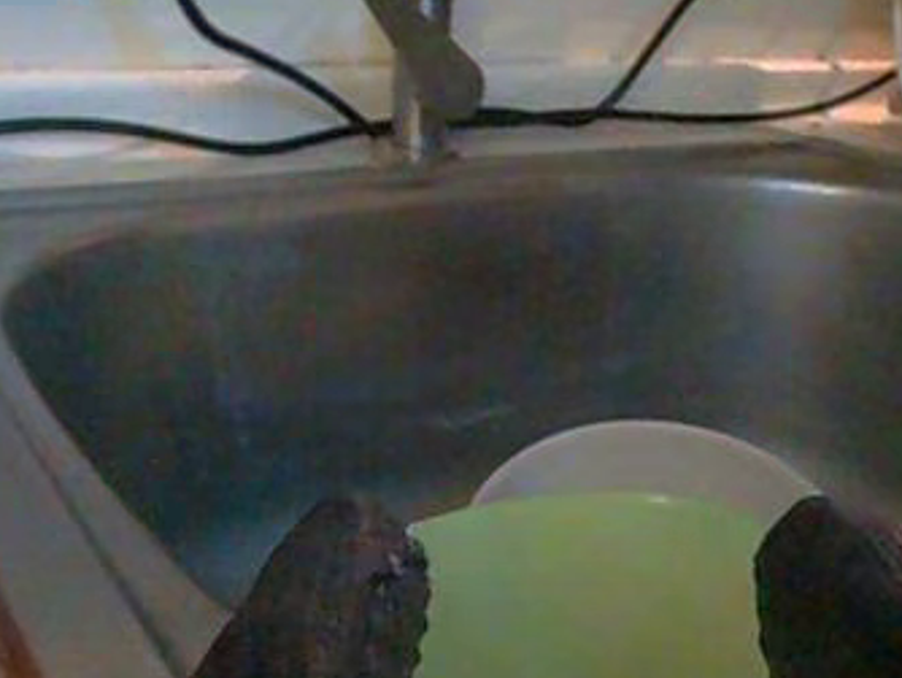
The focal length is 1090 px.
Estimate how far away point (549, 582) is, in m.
0.413
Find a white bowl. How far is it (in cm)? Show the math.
Pixel: (635, 455)
Edge pixels: (511, 459), (797, 475)
Apparent size = sqrt((797 - 511)^2 + (475 - 459)^2) = 286 px
True size ≈ 12.6 cm
Depth = focal length * true size / apparent size = 1090 * 12.6 / 286 = 48.0 cm
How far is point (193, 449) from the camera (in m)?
0.456
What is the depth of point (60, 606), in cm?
19.1
